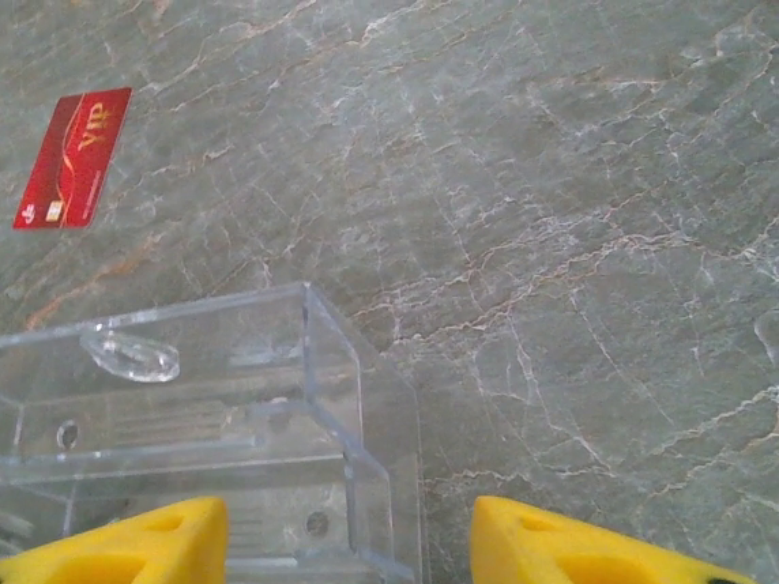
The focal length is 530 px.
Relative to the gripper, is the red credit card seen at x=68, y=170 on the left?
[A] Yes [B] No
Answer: [A]
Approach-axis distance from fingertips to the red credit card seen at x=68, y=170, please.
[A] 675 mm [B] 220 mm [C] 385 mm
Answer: [B]
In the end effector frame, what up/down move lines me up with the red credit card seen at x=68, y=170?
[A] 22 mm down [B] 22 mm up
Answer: [B]
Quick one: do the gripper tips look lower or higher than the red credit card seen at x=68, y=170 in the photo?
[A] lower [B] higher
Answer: [A]
